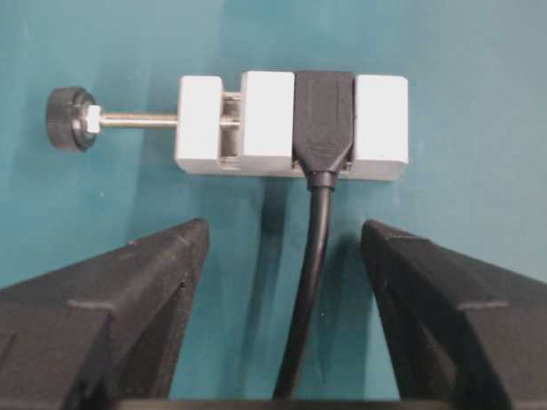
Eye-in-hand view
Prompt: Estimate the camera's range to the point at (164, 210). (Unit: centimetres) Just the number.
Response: 16.6

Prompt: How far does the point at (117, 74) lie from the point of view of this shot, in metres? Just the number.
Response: 0.176

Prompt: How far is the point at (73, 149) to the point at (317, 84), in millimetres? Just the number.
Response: 69

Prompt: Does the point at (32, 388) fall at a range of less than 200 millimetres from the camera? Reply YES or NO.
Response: YES

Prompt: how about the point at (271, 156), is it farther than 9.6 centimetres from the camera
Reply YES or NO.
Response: YES

